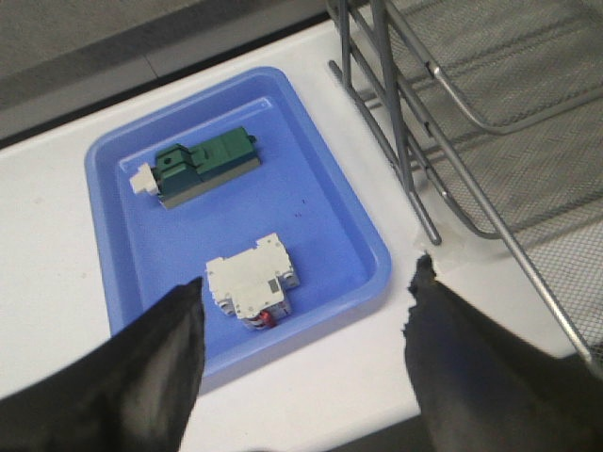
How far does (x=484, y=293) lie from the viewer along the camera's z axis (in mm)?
414

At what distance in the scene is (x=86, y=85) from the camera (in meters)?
0.61

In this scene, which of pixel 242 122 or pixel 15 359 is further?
pixel 242 122

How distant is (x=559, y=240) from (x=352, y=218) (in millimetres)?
188

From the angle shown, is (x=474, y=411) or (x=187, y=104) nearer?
(x=474, y=411)

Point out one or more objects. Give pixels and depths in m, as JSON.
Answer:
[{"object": "green block", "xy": [198, 168], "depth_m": 0.509}, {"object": "blue tray", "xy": [113, 159], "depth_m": 0.570}]

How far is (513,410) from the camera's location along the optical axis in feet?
0.23

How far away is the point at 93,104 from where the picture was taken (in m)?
0.64

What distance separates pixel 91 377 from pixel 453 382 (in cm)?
6.6

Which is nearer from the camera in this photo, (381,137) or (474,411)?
(474,411)

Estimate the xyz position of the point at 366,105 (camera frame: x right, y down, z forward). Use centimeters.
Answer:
(7.6, -11.6, 54.1)

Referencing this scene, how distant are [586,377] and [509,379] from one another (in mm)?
11

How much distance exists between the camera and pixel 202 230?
504mm

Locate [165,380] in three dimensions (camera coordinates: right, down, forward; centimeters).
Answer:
(-2.6, 3.4, 9.0)

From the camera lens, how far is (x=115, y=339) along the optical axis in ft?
0.28

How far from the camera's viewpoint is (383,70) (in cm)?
36.9

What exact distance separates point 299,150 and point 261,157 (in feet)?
0.15

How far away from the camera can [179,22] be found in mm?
578
